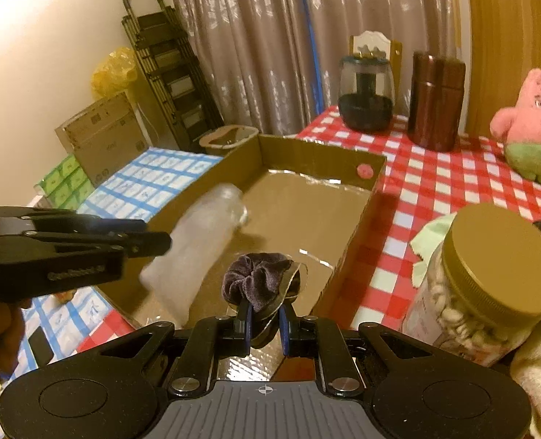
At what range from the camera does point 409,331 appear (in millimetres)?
188

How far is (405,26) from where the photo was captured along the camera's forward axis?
1.014 meters

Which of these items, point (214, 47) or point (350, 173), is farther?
point (214, 47)

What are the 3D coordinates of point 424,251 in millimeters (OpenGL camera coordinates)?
(187, -35, -292)

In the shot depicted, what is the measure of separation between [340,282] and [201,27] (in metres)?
2.178

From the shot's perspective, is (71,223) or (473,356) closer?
(473,356)

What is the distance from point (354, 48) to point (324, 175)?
1065 millimetres

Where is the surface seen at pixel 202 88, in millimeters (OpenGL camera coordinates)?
(-556, 1108, -2053)

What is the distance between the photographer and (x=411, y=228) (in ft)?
1.079

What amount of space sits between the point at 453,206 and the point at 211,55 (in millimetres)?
2055

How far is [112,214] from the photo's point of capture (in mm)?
1015

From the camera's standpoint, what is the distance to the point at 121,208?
40.84 inches

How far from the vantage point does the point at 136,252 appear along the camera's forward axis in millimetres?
167

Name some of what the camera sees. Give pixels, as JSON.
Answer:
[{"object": "dark scrunchie", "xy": [256, 280]}]

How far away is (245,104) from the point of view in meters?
1.955

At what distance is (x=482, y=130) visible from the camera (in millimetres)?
490

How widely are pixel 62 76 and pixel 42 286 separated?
187.7 centimetres

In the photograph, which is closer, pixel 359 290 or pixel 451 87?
pixel 359 290
